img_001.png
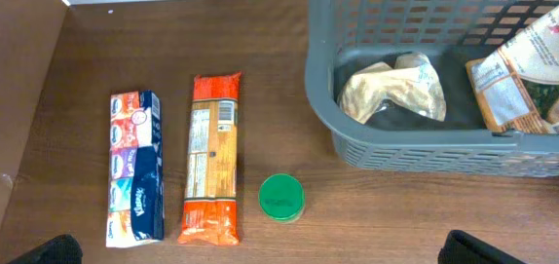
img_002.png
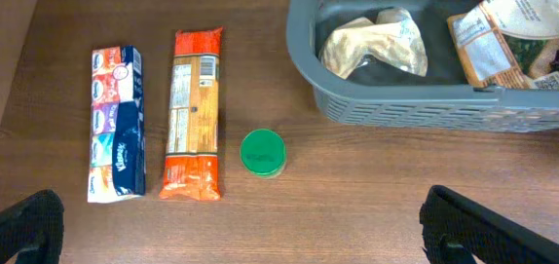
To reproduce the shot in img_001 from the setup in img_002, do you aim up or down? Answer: up
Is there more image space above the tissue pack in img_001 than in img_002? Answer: yes
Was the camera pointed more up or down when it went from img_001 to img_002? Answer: down
